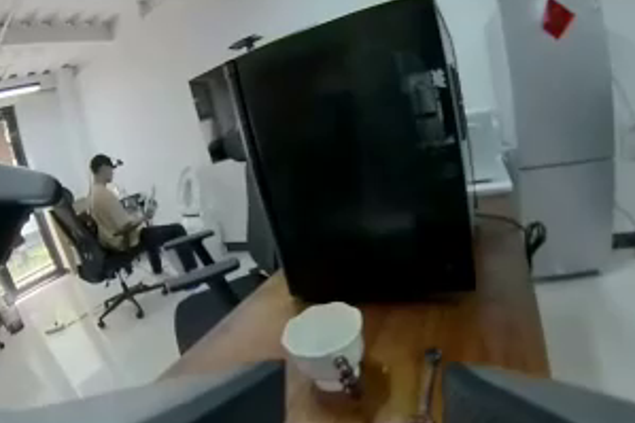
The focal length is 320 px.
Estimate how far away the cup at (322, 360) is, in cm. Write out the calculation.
Physical span ≈ 11.6 cm
Edge pixels: (322, 305), (322, 390)
Span in pixels = 390 − 305 = 85 px
Distance = focal length × physical span / span in pixels = 320 × 11.6 / 85 = 43.7 cm
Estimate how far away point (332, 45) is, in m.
0.442
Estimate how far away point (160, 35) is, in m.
2.680
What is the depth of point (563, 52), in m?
1.246
